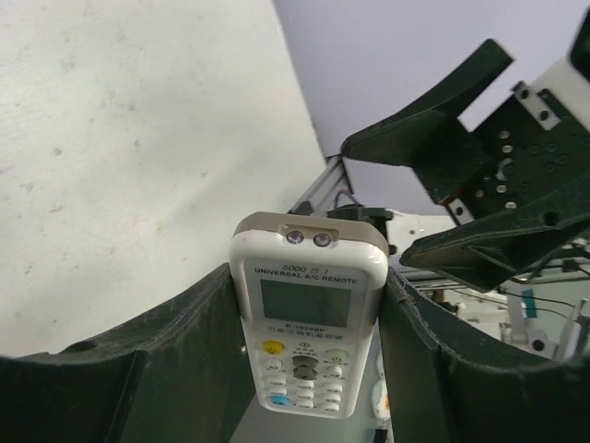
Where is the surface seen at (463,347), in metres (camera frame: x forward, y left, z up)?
(0.071, -0.031, -0.023)

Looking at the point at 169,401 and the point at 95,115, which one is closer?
the point at 169,401

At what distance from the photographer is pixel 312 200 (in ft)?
2.274

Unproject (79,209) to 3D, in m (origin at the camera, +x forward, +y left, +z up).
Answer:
(0.325, 0.169, 0.010)

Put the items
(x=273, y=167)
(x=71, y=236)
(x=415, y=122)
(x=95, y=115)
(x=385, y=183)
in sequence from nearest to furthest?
(x=415, y=122), (x=71, y=236), (x=95, y=115), (x=273, y=167), (x=385, y=183)

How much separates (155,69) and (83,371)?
41.9 cm

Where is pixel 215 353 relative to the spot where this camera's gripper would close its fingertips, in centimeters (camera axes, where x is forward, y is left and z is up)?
(-3.7, 2.8, -1.8)

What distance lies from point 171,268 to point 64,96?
0.171 metres

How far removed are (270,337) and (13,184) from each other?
0.239 meters

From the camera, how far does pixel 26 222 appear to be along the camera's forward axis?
11.38 inches

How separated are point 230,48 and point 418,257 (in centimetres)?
44.8

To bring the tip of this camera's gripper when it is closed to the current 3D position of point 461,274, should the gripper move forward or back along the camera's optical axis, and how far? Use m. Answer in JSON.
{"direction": "forward", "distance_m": 0.079}

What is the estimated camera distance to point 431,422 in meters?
0.071

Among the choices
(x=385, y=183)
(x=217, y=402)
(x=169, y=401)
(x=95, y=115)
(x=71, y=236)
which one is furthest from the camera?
(x=385, y=183)

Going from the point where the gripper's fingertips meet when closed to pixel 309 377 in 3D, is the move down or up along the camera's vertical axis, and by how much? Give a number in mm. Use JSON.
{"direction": "down", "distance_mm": 46}

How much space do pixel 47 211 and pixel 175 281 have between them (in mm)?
133

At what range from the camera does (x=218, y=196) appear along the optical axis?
0.475 meters

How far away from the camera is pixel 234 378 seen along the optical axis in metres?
0.446

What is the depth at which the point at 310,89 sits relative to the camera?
78.9 centimetres

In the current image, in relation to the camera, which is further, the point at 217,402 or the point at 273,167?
the point at 273,167

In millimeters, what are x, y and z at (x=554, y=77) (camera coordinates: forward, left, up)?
(234, -160, 89)

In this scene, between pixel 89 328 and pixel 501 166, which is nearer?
pixel 501 166

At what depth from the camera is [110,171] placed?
354mm

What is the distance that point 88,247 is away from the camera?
326 mm

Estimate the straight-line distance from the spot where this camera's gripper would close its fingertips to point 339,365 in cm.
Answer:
4.0

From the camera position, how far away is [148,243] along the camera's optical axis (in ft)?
1.240

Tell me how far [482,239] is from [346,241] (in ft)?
0.419
